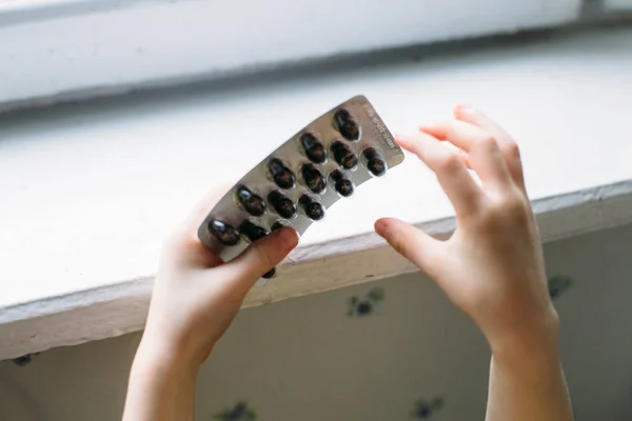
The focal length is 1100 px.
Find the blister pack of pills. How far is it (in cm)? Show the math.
Location: (303, 178)
Edge pixels: (204, 243), (383, 123)
Size in the image = √((383 − 204)² + (243 − 123)²) = 216 px
True size ≈ 9.3 cm
Depth = focal length × true size ÷ size in the image = 1100 × 9.3 ÷ 216 = 47.4 cm
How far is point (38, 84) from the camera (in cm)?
62.8
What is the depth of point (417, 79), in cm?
67.5
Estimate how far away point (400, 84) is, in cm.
66.8
